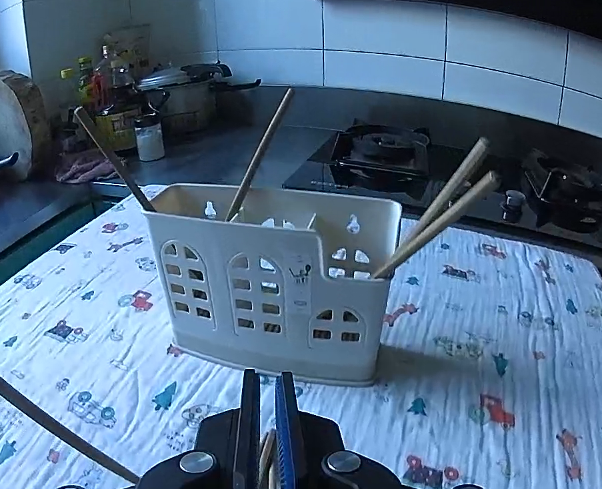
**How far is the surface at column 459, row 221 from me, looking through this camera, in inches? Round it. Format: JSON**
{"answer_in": 26}

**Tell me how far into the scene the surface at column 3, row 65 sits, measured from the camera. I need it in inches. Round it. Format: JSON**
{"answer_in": 35}

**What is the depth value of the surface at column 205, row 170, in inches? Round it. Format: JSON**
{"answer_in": 33}

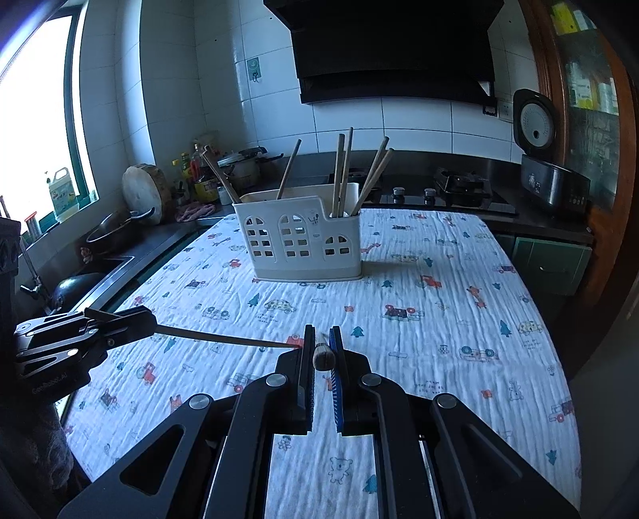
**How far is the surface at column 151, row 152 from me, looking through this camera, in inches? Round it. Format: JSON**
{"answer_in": 34}

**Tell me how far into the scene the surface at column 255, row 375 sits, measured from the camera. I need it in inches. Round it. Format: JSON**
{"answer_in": 10}

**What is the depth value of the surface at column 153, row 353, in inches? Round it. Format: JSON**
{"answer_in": 12}

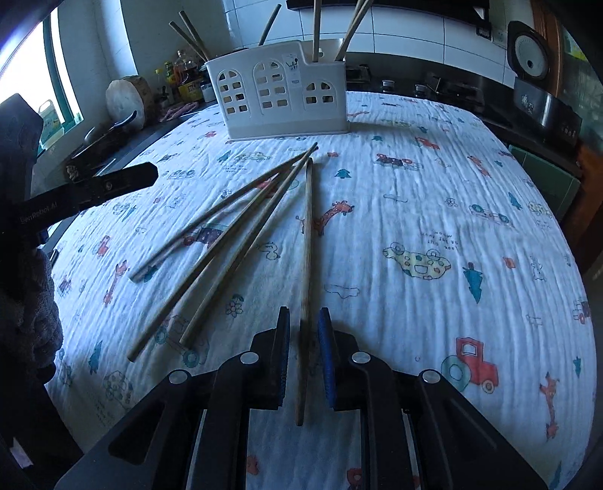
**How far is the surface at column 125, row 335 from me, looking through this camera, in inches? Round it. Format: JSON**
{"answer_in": 5}

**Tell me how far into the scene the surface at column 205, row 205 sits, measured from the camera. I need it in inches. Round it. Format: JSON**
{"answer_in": 9}

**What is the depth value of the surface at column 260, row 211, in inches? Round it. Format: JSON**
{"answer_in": 8}

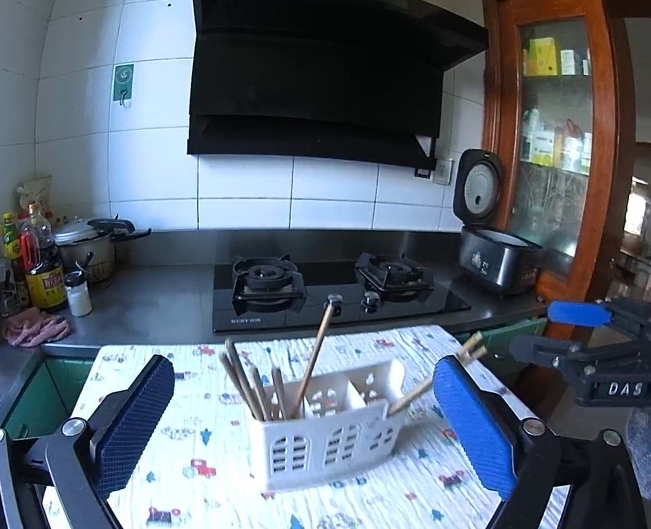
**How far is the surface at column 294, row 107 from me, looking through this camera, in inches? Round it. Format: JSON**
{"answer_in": 37}

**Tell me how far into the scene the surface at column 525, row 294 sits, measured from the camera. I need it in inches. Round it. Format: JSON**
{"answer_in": 42}

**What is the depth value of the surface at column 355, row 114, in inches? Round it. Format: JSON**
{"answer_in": 40}

